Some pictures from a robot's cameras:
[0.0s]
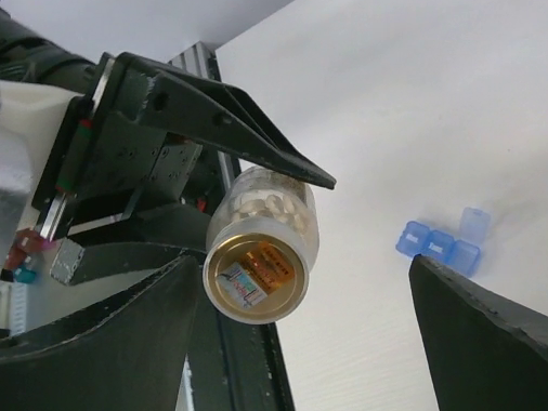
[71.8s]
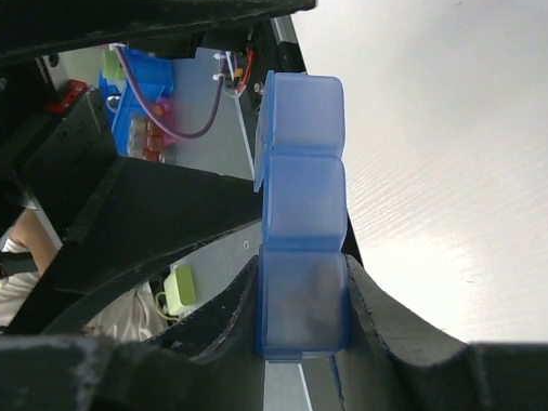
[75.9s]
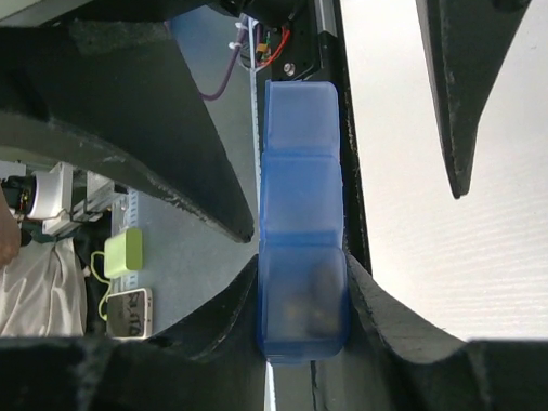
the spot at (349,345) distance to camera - 101 millimeters
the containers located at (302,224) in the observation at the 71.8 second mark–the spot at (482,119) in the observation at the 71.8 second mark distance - 196 millimeters
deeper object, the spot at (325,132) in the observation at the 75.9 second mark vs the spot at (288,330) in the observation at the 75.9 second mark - the spot at (325,132) in the observation at the 75.9 second mark
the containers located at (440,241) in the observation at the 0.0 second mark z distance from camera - 454 millimeters
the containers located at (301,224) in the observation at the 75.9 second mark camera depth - 114 millimeters
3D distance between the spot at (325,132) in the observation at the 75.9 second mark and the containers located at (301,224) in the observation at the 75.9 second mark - 31 millimeters
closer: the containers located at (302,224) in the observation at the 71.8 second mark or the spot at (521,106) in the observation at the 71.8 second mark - the containers located at (302,224) in the observation at the 71.8 second mark
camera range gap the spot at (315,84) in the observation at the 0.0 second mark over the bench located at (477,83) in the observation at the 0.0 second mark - 135 millimeters
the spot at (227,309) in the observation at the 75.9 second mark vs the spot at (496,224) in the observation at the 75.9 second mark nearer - the spot at (227,309) in the observation at the 75.9 second mark
